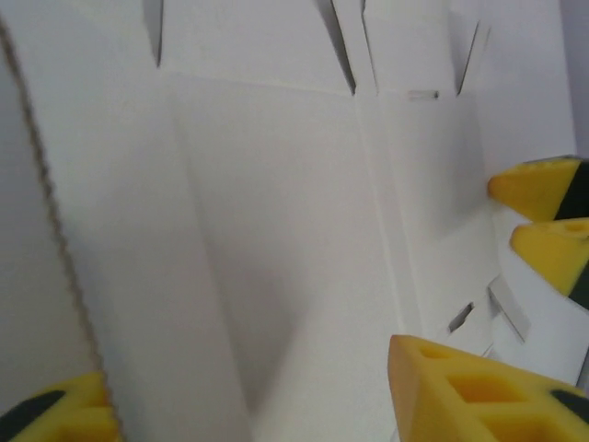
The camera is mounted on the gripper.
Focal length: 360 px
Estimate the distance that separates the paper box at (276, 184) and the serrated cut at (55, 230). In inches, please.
~3.0 in.
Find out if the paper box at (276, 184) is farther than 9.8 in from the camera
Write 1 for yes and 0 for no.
0
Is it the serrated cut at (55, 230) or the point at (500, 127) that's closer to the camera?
The serrated cut at (55, 230).
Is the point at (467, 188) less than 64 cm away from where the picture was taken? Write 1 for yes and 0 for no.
1
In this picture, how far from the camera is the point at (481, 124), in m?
~0.288 m.
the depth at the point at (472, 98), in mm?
~279 mm.
